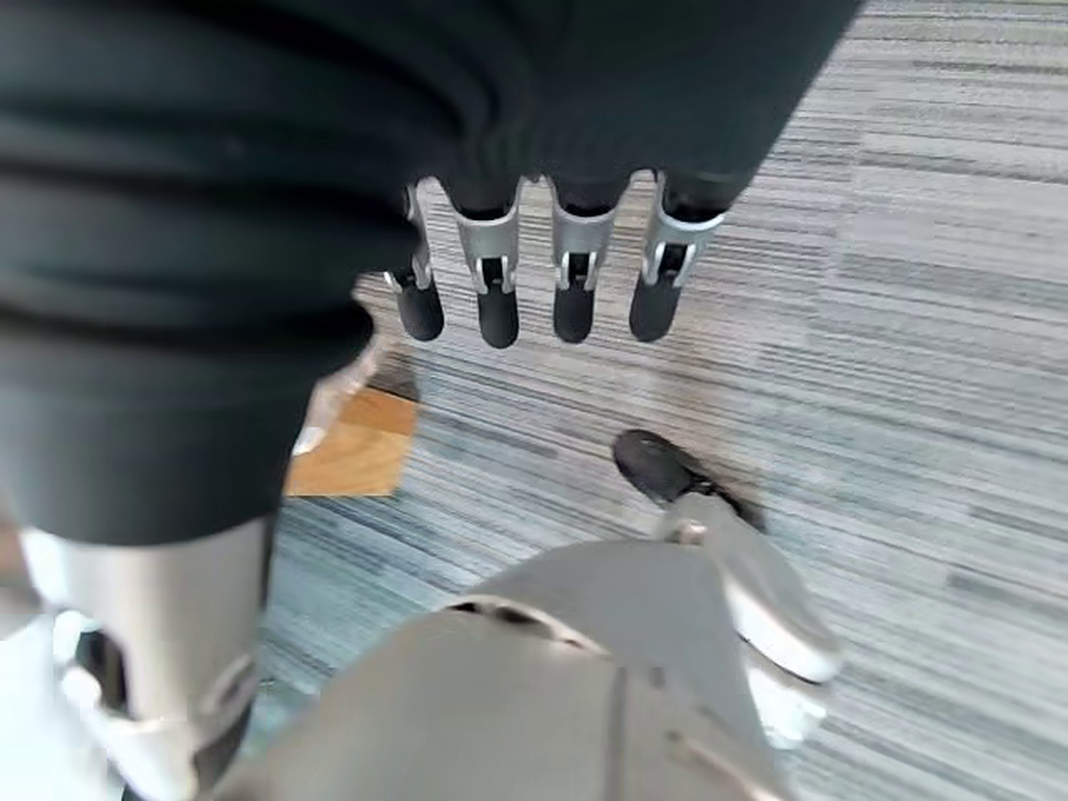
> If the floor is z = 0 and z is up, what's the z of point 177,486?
~21.1 inches.
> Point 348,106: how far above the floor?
~21.6 inches.
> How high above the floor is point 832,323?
~0.0 inches.
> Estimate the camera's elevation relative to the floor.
~23.3 inches.
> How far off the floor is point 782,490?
~0.0 inches.
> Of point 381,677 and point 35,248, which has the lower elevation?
Point 381,677.
